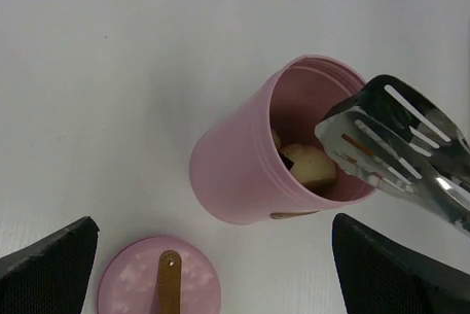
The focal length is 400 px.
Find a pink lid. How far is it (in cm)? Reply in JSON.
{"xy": [128, 298], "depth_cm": 32.8}
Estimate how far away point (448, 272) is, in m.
0.091
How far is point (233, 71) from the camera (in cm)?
43.3
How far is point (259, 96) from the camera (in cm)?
27.3
